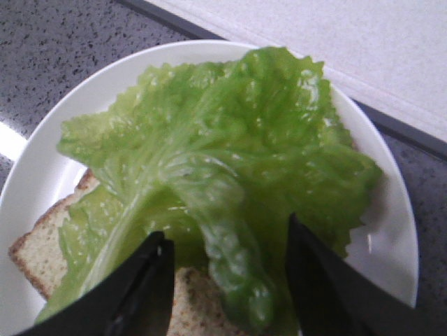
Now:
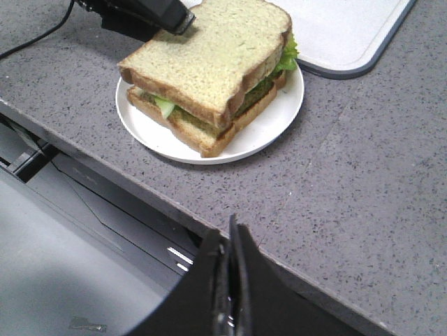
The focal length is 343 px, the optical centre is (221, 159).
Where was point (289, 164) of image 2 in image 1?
out of view
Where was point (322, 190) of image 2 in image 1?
out of view
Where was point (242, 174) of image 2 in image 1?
out of view
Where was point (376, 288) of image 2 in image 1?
out of view
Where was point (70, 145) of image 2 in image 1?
out of view
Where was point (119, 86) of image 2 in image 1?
out of view
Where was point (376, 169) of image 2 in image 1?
out of view
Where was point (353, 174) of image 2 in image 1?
out of view
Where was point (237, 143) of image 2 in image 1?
out of view
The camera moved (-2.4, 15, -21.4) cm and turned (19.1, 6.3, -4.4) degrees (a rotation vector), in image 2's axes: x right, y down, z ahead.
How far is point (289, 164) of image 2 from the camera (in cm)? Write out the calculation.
In image 1: out of view, so can't triangulate
Depth by eye: about 30.6 cm
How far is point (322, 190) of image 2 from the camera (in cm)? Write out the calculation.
In image 1: out of view, so can't triangulate
Depth by eye: about 29.0 cm
